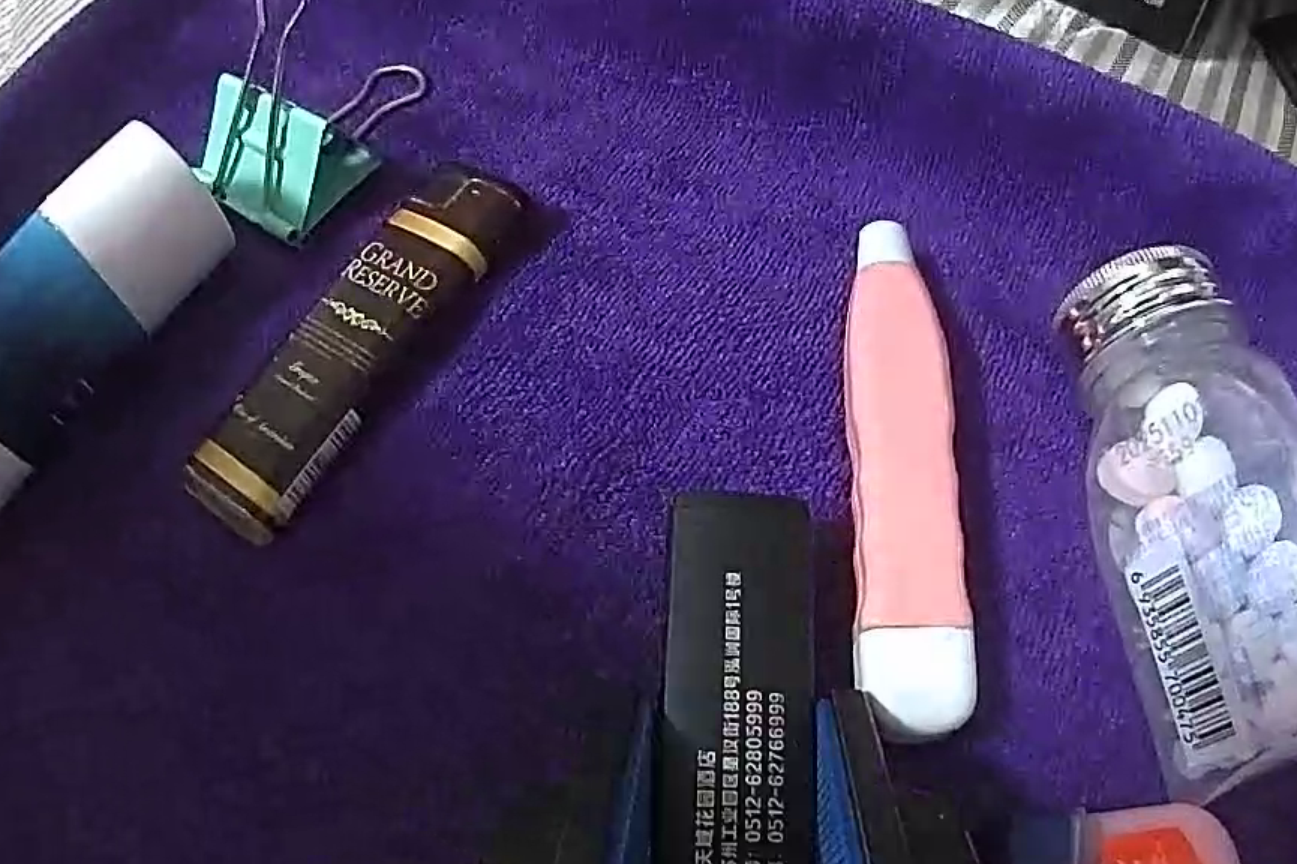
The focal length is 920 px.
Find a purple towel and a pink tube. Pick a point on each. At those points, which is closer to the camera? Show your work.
Purple towel: pixel (715, 93), depth ≈ 17.1 cm
Pink tube: pixel (903, 483), depth ≈ 13.0 cm
Depths: 13.0 < 17.1
Closer: pink tube
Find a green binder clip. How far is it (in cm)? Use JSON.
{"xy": [287, 161], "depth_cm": 15.7}
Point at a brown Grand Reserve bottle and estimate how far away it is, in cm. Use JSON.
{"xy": [362, 357], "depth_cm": 14.2}
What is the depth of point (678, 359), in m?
0.15
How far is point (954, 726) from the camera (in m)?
0.12
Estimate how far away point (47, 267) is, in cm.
12.4
